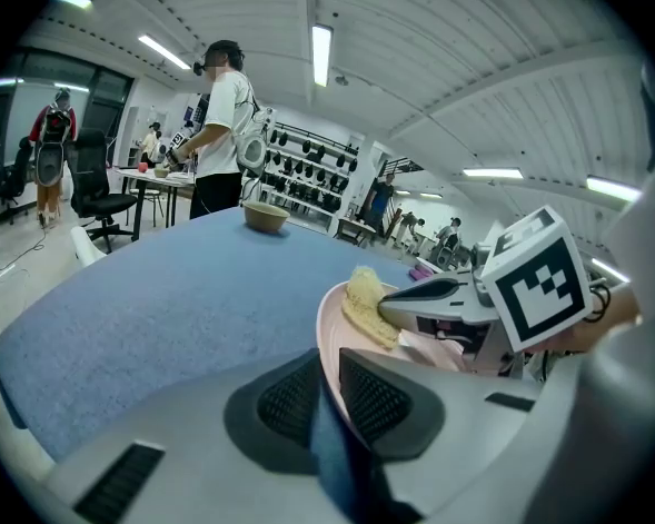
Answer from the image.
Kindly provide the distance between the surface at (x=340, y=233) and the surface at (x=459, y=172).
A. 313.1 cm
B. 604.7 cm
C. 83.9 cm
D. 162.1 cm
A. 313.1 cm
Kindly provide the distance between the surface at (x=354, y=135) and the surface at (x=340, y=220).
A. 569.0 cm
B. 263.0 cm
B. 263.0 cm
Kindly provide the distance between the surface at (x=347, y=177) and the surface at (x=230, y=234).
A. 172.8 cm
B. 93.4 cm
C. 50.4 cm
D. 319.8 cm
D. 319.8 cm
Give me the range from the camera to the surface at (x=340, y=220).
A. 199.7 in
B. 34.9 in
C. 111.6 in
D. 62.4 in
C. 111.6 in
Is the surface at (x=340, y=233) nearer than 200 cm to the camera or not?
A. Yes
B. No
B. No
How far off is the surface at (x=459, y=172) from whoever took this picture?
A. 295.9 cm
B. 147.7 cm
A. 295.9 cm
